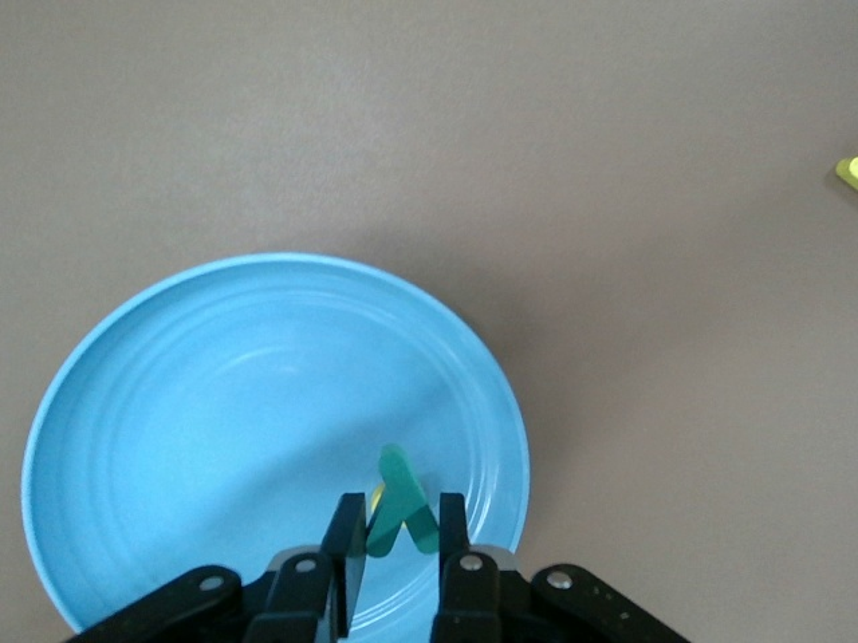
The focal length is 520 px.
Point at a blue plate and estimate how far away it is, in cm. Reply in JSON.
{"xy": [207, 425], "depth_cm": 21.7}
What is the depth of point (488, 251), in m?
0.23
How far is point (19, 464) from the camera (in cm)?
21.3
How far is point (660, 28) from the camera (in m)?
0.23
